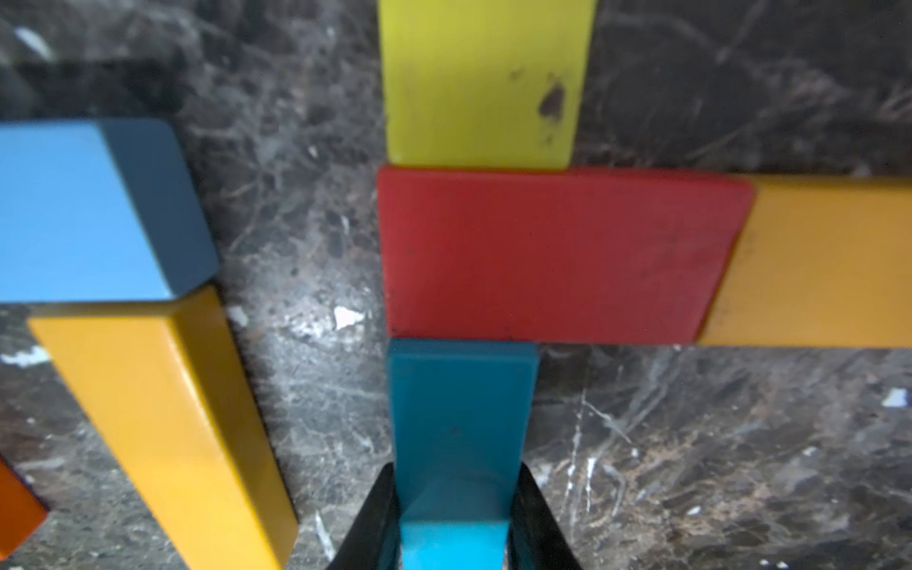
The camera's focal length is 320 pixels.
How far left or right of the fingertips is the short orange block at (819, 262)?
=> About 2.6 inches to the right, I think.
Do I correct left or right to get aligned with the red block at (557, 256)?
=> The answer is right.
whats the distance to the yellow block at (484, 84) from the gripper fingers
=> Looks like 3.6 inches.
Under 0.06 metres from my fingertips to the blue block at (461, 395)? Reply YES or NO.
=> YES.
